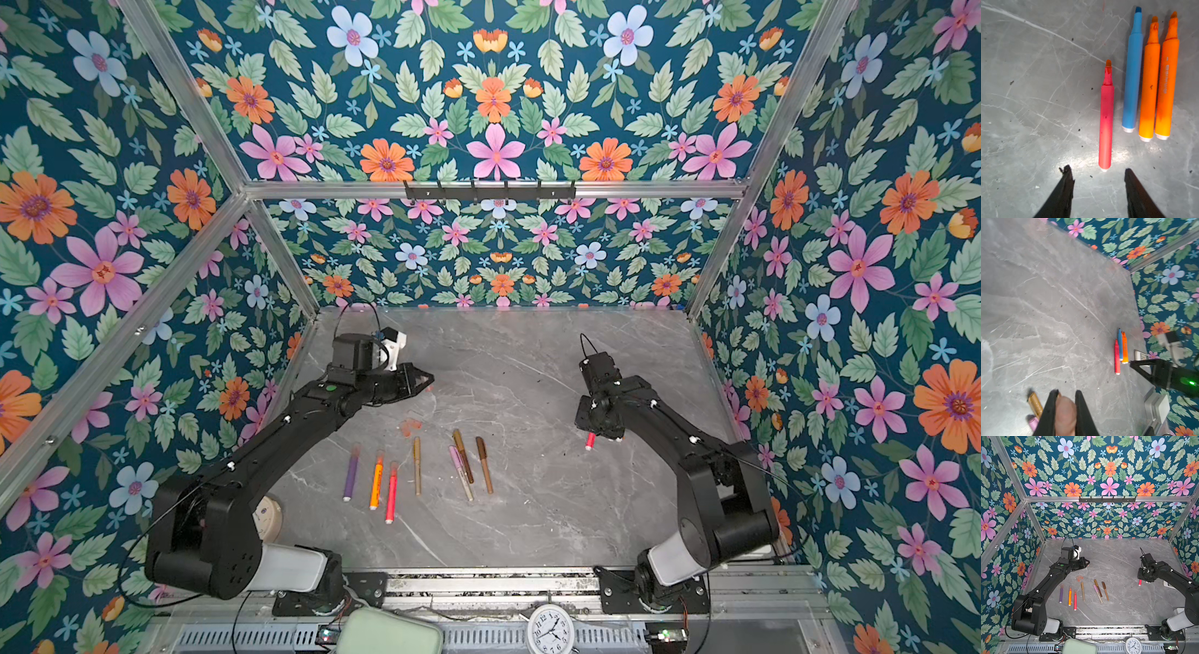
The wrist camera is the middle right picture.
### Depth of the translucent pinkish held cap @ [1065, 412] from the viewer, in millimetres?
The camera is 70 millimetres from the translucent pinkish held cap @ [1065, 412].

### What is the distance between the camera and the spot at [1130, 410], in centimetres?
That's 49.0 centimetres.

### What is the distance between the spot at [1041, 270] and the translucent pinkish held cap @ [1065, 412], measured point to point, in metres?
Just about 0.313 metres.

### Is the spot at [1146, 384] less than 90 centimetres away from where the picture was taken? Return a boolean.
True

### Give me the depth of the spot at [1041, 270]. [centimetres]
Its depth is about 29.7 centimetres.

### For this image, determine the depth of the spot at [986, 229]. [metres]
About 0.212 metres from the camera.

